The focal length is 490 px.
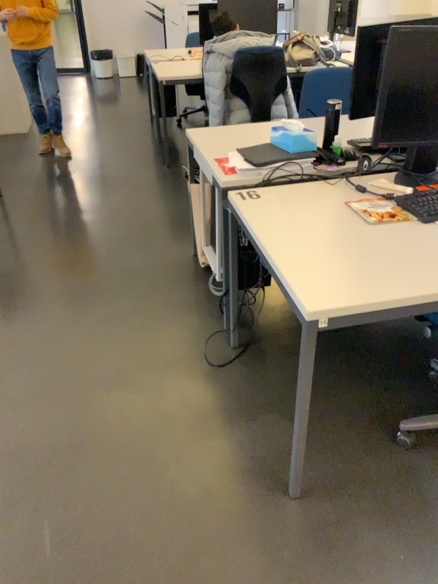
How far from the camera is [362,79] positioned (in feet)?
6.90

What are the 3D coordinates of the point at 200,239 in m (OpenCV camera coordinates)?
(-0.09, -0.24, 2.59)

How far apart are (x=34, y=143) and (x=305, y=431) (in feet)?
14.3

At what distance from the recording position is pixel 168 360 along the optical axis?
2133mm

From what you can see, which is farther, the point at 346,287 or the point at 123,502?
the point at 123,502

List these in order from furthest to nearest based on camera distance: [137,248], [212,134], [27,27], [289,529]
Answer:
[27,27] > [137,248] > [212,134] > [289,529]

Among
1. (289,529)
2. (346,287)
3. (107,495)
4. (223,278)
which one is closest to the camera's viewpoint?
(346,287)

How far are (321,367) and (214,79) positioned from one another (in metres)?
2.58

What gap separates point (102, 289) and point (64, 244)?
65 cm

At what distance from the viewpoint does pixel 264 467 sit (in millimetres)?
1650

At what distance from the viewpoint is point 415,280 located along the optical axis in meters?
1.27

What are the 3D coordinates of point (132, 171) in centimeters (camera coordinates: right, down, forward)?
(-74, -99, 422)

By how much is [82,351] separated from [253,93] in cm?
239

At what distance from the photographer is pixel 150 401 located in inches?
75.9

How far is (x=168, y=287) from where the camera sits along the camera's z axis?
2.63 metres

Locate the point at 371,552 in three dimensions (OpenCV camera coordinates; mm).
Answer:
(440, 762, 1400)

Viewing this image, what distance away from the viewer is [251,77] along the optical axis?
359 centimetres

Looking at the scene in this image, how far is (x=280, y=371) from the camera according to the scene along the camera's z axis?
206 centimetres

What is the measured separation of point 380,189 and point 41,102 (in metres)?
3.60

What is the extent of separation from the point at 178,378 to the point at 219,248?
575 millimetres

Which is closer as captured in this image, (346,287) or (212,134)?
(346,287)

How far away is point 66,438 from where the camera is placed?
177 cm

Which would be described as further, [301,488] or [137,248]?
[137,248]
